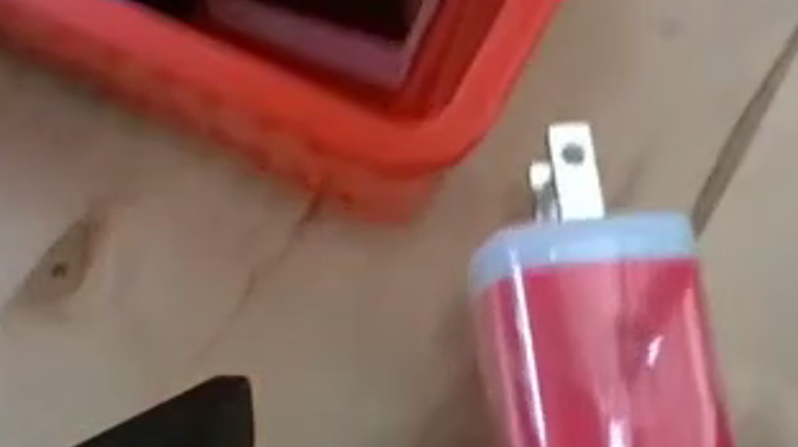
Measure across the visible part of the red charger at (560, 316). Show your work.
Physical size ≈ 2.9 cm
Opposite edges: (476, 332), (702, 290)
Size in the image = √((702 - 476)² + (332 - 290)²) = 230 px
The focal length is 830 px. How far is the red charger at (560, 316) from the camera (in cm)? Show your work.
Distance = focal length × physical size / size in the image = 830 × 2.9 / 230 = 10.5 cm
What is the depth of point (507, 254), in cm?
10.2
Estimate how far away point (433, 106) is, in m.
0.137
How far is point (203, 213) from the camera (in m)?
0.132
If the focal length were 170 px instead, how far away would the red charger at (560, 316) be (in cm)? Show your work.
Distance = focal length × physical size / size in the image = 170 × 2.9 / 230 = 2.1 cm
